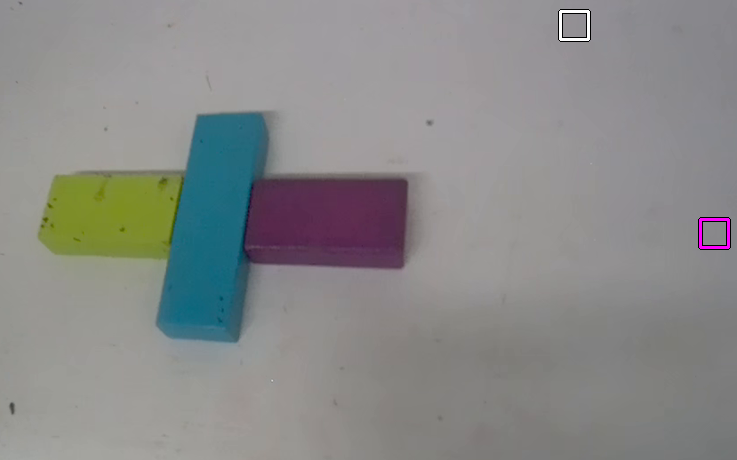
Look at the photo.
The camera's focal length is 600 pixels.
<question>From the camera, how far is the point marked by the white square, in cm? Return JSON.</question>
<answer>{"value_cm": 28.0}</answer>
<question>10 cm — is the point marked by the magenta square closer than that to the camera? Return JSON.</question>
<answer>{"value": false}</answer>
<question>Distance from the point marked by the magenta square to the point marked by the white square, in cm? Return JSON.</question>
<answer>{"value_cm": 9.7}</answer>
